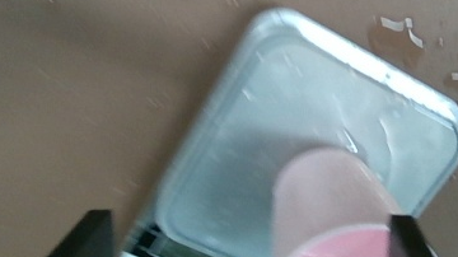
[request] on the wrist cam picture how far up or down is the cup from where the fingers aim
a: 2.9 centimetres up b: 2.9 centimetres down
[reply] b: 2.9 centimetres down
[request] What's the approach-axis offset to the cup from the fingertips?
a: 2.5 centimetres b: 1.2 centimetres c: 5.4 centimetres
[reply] c: 5.4 centimetres
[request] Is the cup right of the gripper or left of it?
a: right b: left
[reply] a: right
